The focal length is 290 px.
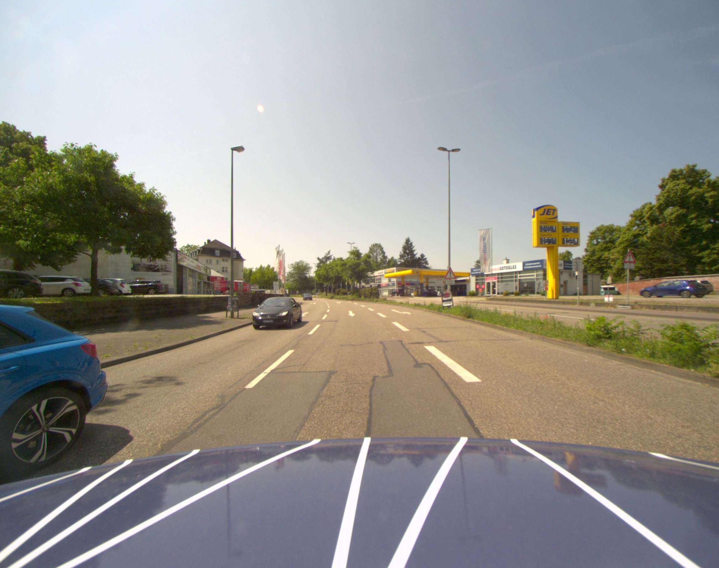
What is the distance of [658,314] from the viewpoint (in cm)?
1379

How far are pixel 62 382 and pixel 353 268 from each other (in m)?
43.2

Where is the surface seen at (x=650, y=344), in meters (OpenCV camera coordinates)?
(6.53, 1.37, 6.16)

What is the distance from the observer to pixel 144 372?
6.41 meters

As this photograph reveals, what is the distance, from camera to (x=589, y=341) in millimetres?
6860

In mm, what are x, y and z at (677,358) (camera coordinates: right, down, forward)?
(5330, 1255, 4571)

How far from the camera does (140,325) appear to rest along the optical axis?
1403 centimetres

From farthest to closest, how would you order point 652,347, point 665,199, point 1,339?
point 665,199, point 652,347, point 1,339

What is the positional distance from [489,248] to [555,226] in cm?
843

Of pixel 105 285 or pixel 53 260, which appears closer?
pixel 105 285

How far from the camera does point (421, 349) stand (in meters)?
7.87

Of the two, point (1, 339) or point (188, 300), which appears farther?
point (188, 300)

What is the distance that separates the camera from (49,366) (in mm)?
2820

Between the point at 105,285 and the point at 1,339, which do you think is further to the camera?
the point at 105,285

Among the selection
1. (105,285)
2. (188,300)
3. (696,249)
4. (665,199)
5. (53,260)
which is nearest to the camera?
(188,300)

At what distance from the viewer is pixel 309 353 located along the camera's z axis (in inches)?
309

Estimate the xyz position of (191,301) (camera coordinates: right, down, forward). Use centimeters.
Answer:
(-1089, 115, 1885)

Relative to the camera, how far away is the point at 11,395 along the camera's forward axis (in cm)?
246

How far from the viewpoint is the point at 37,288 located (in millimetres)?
15360

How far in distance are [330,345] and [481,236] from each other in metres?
28.3

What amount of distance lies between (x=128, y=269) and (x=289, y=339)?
33.3 meters

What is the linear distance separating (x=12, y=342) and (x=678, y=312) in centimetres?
2254

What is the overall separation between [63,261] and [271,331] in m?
22.1
